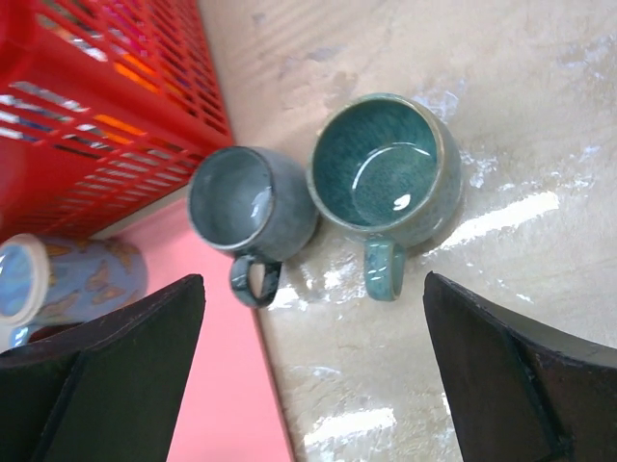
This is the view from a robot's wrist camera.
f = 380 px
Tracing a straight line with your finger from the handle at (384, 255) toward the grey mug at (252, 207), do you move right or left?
left

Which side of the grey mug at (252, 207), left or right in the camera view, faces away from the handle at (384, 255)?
left

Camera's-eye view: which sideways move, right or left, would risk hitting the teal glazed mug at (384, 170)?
right

